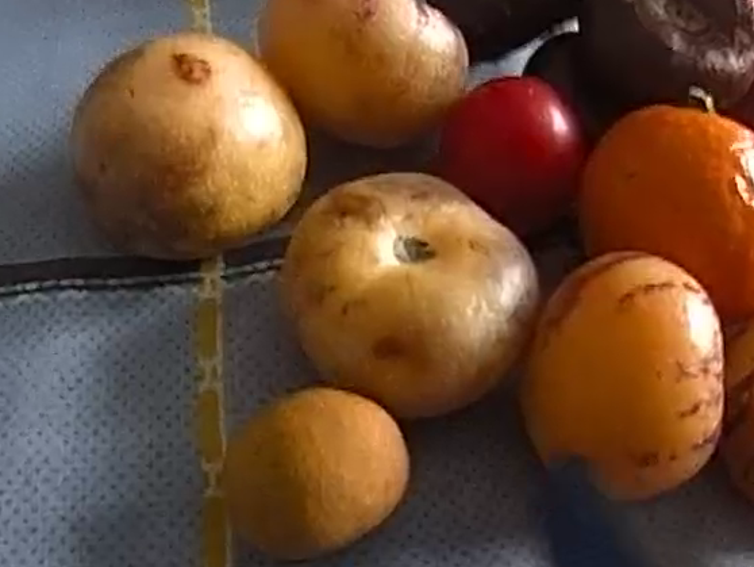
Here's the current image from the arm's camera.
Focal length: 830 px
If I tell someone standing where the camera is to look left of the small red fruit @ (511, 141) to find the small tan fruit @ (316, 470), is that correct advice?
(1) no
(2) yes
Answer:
2
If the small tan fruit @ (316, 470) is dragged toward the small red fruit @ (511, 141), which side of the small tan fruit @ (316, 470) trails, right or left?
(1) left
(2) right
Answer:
1
